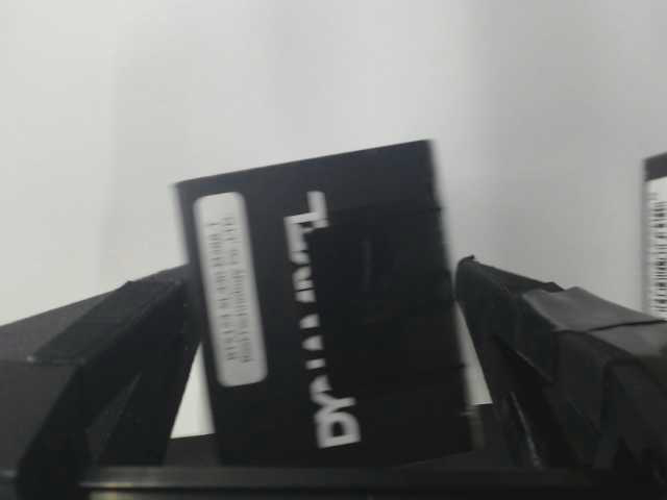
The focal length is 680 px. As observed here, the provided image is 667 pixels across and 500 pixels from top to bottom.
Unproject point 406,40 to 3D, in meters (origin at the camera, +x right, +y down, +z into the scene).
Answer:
(0.022, -0.063, 0.194)

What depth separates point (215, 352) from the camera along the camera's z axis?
143 millimetres

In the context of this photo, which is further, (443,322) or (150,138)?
(150,138)

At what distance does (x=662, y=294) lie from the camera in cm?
18.7

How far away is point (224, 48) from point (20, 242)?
8.2cm

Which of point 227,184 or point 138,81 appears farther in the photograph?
point 138,81

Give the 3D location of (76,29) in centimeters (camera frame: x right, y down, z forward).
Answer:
(-7.3, -6.6, 19.4)

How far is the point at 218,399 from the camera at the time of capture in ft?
0.428

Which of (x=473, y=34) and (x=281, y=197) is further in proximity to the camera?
(x=473, y=34)

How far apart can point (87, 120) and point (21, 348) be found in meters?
0.119

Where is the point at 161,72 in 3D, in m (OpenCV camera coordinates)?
(-0.049, -0.054, 0.195)

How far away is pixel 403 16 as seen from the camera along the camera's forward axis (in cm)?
19.3

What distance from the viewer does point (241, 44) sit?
195 mm

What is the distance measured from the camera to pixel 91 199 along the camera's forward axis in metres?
0.197

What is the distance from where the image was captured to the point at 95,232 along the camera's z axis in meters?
0.197

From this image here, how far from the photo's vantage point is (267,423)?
0.131 m

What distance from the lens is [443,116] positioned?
0.196 meters

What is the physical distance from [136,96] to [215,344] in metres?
0.088

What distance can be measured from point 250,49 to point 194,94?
0.068ft

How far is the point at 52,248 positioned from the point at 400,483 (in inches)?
5.96

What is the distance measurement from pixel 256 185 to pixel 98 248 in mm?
88
